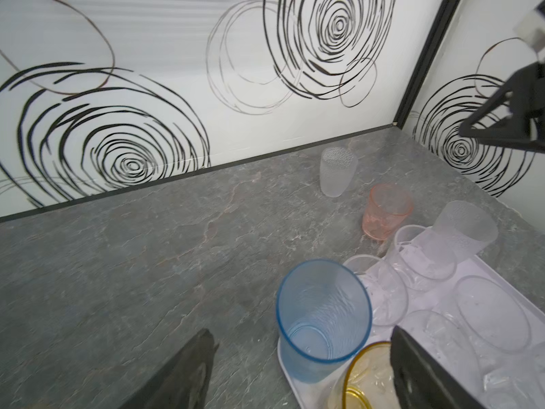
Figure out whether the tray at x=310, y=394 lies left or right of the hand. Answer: Right.
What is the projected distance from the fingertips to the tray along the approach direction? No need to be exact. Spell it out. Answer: Nine centimetres.
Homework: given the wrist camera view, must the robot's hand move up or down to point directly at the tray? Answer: Down.
